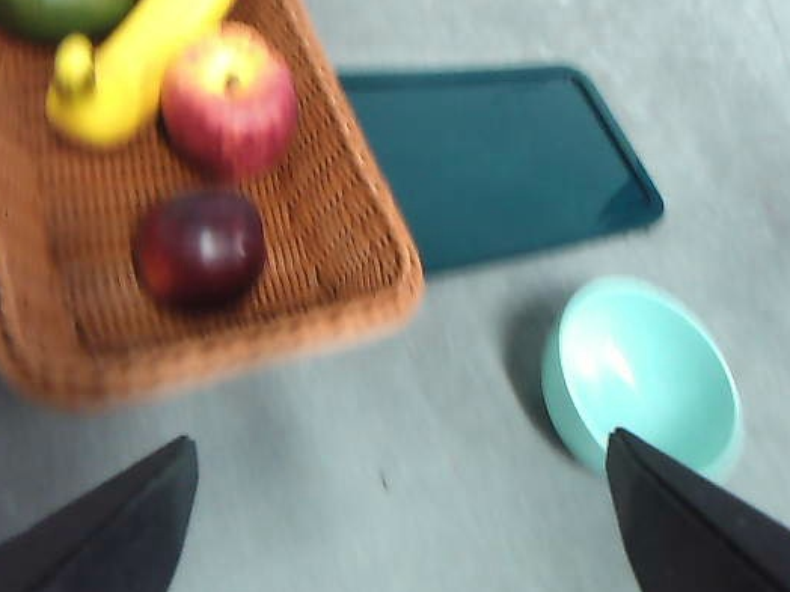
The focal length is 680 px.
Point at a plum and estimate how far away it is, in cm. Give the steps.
Pixel: (199, 247)
Endpoints: (133, 262), (264, 242)
Size in pixels = sqrt((264 - 133)^2 + (262 - 242)^2) = 133 px
Physical size ≈ 6.7 cm
Distance = focal length * physical size / size in pixels = 680 * 6.7 / 133 = 34.3 cm
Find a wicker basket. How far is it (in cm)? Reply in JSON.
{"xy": [17, 271], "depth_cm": 28.7}
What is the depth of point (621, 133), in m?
0.57
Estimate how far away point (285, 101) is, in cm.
36.5
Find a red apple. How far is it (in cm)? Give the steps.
Pixel: (229, 101)
Endpoints: (184, 153), (280, 57)
Size in pixels = sqrt((280 - 184)^2 + (153 - 57)^2) = 136 px
Physical size ≈ 7.3 cm
Distance = focal length * physical size / size in pixels = 680 * 7.3 / 136 = 36.5 cm
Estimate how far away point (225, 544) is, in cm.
31.9
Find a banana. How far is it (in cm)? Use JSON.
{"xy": [154, 38], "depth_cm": 36.9}
